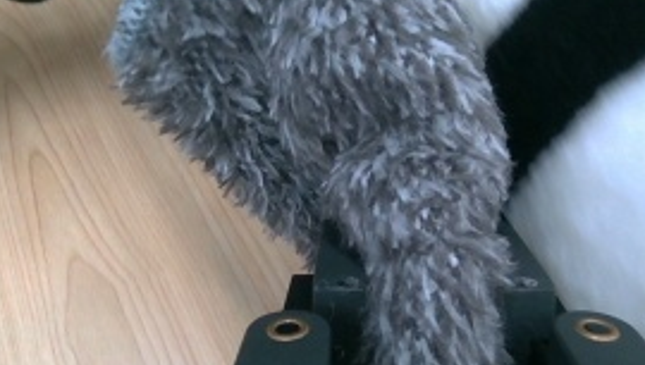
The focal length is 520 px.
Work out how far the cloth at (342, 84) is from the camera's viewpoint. approximately 9 cm
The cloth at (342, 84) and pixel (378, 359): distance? approximately 5 cm
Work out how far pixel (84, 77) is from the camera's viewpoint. approximately 25 cm
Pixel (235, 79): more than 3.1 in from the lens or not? yes
